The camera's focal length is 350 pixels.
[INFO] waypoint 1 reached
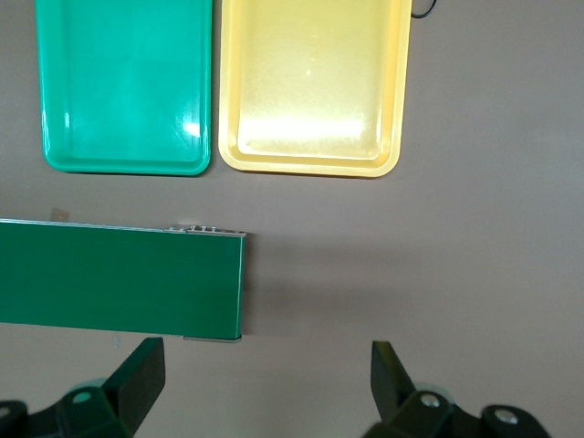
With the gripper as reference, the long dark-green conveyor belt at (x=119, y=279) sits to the left.
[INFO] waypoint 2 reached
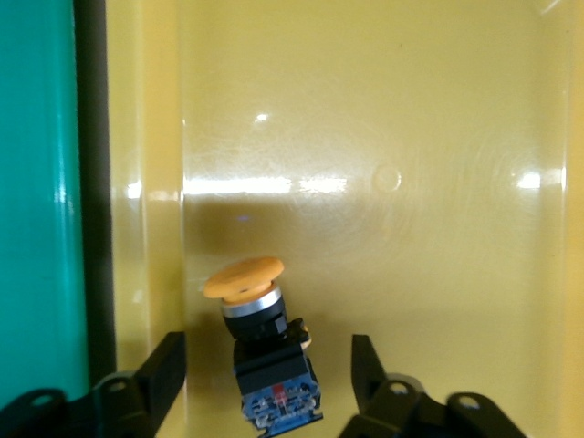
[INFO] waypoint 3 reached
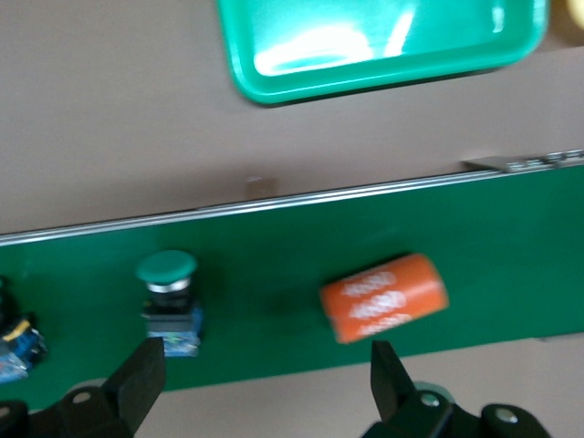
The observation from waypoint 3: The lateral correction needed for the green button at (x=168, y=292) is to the left.
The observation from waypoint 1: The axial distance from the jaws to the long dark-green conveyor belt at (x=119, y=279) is 0.331 m.
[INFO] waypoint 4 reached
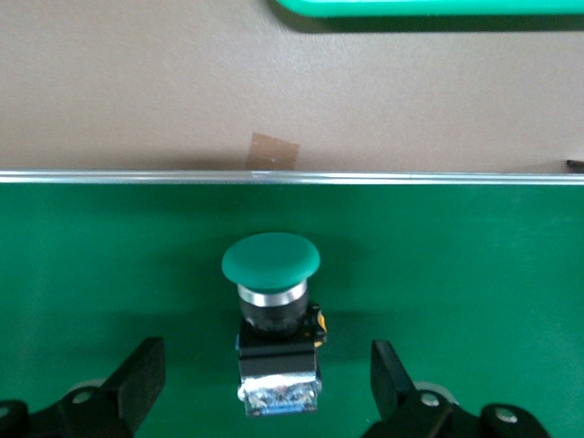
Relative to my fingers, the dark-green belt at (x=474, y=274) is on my right.
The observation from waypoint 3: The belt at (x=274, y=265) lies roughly 0.115 m from the fingertips.
